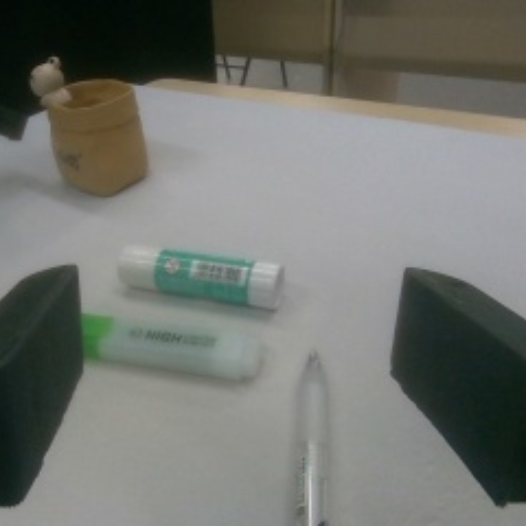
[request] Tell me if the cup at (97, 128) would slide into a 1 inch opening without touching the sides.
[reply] No.
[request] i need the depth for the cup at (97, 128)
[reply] 14.7 inches.
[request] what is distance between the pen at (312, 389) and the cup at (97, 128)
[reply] 10.3 inches.
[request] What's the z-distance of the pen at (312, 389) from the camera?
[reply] 8.3 inches.
